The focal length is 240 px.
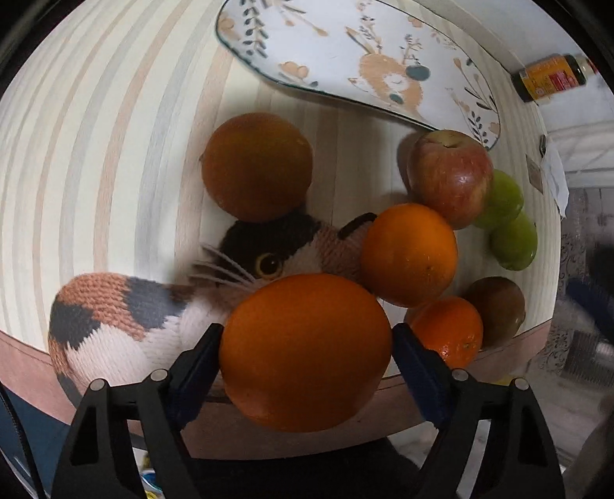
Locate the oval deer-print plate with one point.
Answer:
(345, 52)

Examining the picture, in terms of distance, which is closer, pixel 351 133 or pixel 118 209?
pixel 118 209

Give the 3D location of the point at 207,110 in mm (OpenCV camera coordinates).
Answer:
(-46, -65, 92)

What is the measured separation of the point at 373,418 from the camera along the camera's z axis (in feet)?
0.39

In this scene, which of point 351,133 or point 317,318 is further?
point 351,133

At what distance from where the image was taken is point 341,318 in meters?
0.08

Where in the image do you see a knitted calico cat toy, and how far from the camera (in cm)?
(122,318), 8.5 cm

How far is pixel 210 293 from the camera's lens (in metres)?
0.10

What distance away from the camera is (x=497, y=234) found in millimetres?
140

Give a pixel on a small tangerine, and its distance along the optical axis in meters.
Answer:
(449, 330), 0.114 meters

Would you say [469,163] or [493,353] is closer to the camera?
[469,163]

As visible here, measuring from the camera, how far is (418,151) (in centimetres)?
11.4

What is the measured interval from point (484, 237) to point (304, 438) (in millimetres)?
182

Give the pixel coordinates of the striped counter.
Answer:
(90,149)

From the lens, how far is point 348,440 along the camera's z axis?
0.12m

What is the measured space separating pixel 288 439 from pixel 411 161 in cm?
17.2

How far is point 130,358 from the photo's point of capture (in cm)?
8.6

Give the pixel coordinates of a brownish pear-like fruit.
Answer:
(498, 311)

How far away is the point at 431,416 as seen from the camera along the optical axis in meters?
0.06

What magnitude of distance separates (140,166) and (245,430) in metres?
0.14

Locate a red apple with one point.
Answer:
(449, 177)

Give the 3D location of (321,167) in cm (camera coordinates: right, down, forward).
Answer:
(0.7, -3.8, 10.6)

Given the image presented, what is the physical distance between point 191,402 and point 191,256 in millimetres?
59
